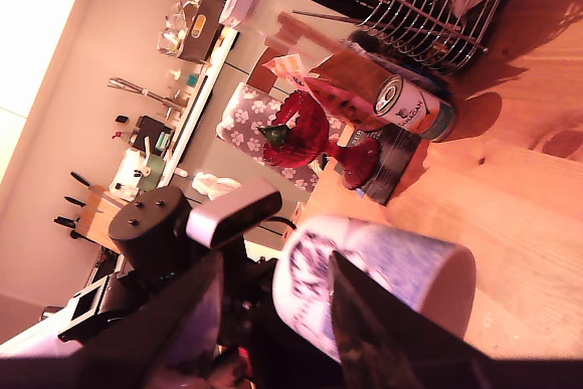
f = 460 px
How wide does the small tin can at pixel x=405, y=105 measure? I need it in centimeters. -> The small tin can at pixel x=405, y=105: about 5.1 cm.
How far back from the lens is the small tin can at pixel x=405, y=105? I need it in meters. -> About 0.544 m from the camera.
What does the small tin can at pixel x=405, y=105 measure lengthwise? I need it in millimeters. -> Maybe 100 mm.
